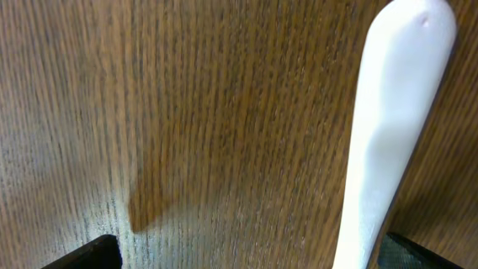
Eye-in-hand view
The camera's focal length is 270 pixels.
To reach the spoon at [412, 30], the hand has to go right.
